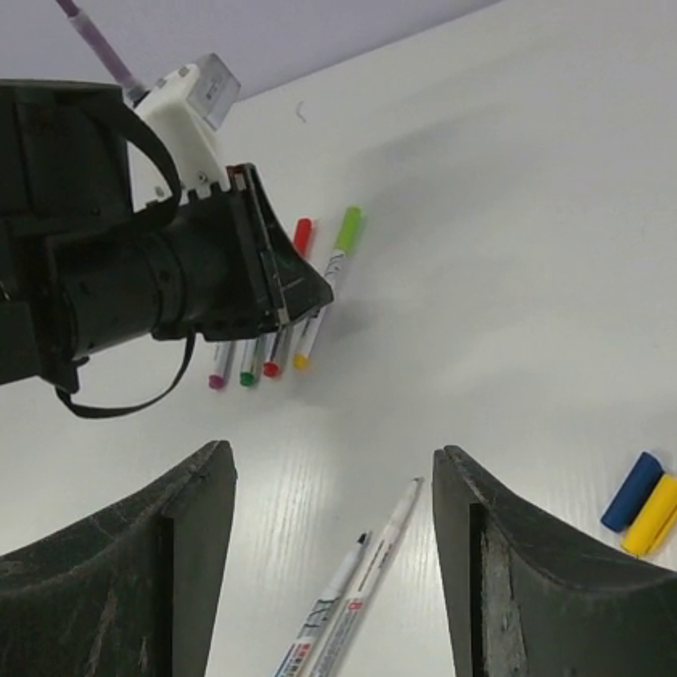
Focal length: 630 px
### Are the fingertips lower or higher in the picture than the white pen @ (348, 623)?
The fingertips are higher in the picture.

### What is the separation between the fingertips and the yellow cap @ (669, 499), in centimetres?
Estimated at 21.6 cm.

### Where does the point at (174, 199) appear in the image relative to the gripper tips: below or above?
In the image, the point at (174, 199) is above the gripper tips.

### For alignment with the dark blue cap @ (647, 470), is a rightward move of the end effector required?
Yep

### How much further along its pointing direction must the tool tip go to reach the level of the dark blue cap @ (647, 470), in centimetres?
The dark blue cap @ (647, 470): 8.1 cm.

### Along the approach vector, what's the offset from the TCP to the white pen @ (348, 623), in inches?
About 1.3 in.

